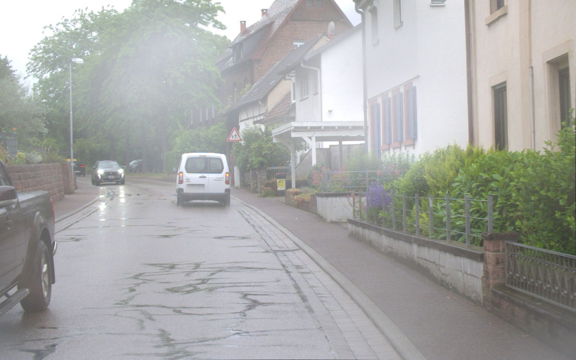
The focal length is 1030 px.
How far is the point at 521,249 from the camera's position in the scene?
9.51 meters

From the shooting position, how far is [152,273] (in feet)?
46.8

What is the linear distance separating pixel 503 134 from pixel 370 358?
11240 mm

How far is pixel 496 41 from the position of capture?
19.0m

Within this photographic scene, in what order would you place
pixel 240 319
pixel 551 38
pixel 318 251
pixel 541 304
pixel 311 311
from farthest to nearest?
pixel 318 251 → pixel 551 38 → pixel 311 311 → pixel 240 319 → pixel 541 304

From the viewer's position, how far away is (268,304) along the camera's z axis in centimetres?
1123

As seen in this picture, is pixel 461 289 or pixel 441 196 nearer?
pixel 461 289

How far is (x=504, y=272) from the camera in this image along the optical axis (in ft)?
31.2

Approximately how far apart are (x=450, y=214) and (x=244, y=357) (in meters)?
5.51

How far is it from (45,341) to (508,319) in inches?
159

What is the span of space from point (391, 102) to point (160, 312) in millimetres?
22336

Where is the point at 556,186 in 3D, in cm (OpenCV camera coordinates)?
(231, 9, 877)

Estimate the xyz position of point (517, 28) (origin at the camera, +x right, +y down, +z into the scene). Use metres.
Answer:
(3.92, -2.49, 17.40)

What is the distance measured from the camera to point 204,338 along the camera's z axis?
902 centimetres

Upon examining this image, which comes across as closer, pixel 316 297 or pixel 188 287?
pixel 316 297

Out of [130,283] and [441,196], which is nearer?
[130,283]

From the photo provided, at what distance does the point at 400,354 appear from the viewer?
8182mm

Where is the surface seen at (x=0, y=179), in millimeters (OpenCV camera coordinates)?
(-2614, 31, 9403)

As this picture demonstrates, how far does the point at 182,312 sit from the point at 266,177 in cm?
3524

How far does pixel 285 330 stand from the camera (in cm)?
941

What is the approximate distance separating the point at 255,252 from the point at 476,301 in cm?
768

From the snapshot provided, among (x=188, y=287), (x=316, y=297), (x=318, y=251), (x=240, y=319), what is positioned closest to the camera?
(x=240, y=319)

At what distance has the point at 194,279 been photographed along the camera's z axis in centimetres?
1336
